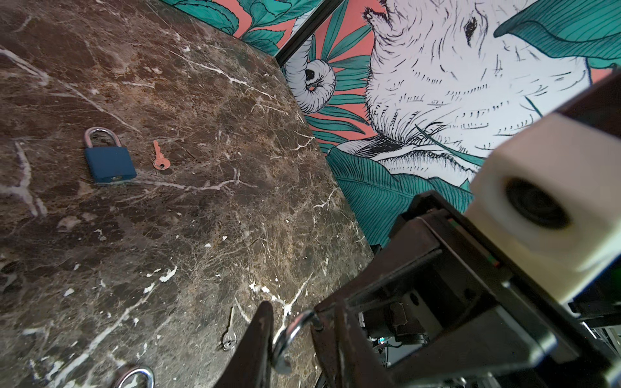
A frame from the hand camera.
Query: So how far away from us is the blue padlock in this picture, in mm? Roughly is fine.
Result: 243 millimetres
Query: Please tell me how long the blue padlock is. Give it in mm. Roughly is fine.
Result: 65 millimetres
Query: Would you say the silver shackle at pixel (91, 130) or the small key at pixel (160, 163) is farther from the camera?
Result: The small key
